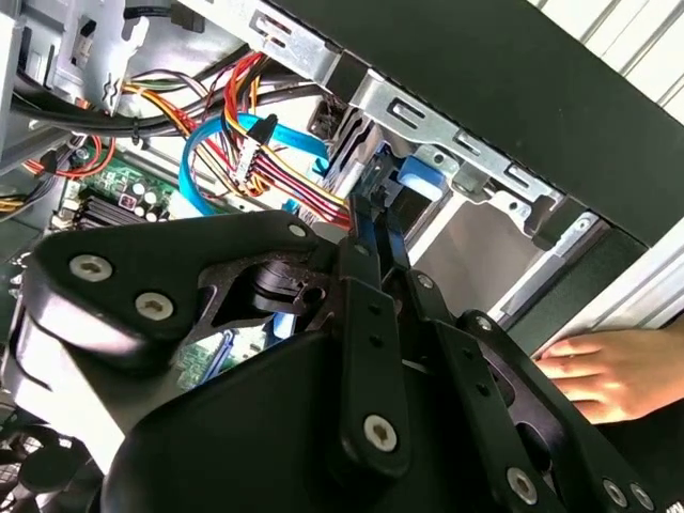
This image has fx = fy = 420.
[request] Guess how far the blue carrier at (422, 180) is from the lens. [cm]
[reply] 15.0cm
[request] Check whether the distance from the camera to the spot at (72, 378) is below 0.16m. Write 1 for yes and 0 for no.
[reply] 1
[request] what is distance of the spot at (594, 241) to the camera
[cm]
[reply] 15.5cm
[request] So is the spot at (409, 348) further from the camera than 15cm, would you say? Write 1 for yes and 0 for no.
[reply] 0
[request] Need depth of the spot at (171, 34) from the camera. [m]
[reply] 0.267m
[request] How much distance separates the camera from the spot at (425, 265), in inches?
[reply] 12.0in
